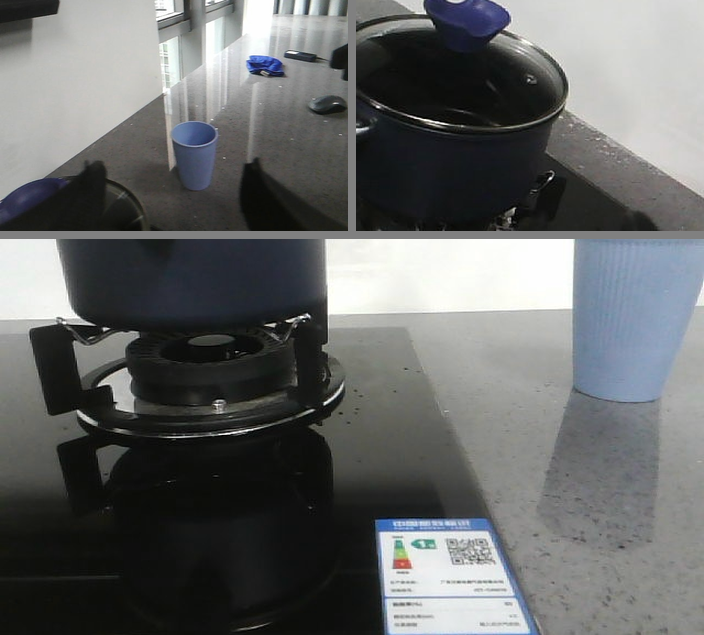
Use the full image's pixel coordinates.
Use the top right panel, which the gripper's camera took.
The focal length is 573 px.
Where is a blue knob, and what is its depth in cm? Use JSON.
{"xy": [466, 22], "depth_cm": 39.6}
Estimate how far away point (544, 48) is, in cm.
71.3
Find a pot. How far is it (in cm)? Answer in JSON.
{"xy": [439, 155], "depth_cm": 36.2}
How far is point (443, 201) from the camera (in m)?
0.382
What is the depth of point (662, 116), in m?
0.635
